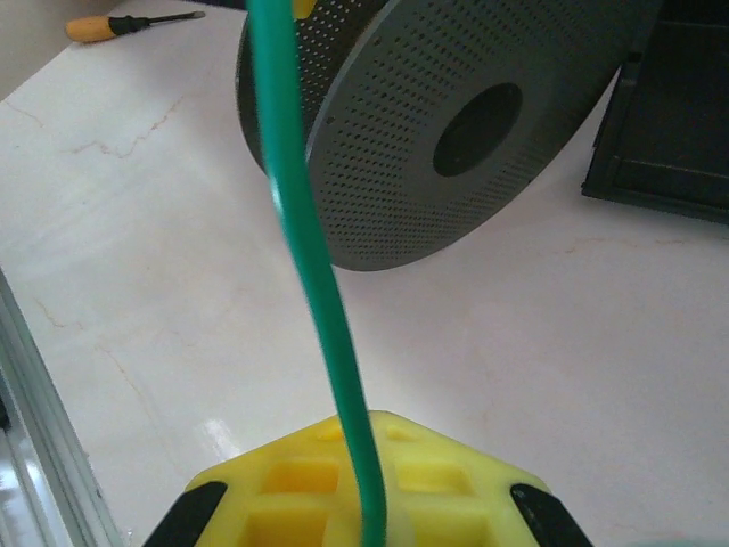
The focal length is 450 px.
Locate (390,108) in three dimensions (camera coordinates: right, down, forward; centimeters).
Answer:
(1.1, -6.2, 16.9)

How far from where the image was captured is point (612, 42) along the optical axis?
8.74 inches

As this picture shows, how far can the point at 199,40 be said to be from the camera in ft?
1.490

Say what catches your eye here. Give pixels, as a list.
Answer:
- green cable (308,262)

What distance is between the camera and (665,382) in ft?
0.827

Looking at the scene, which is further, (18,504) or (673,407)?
(18,504)

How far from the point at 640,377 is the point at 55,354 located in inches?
16.78

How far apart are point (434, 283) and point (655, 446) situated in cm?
15.5

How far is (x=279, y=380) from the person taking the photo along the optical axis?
0.309m

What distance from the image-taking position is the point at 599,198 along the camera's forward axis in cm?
29.8

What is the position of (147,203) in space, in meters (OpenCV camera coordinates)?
(-0.191, -0.062, 0.396)

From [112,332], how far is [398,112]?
30.4 cm

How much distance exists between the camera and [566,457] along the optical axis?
0.251 meters

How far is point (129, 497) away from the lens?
1.004 feet

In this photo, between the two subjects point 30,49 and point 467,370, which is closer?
point 467,370

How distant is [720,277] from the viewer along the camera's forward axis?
0.865 ft

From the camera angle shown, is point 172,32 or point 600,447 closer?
point 600,447

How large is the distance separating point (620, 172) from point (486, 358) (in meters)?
0.136
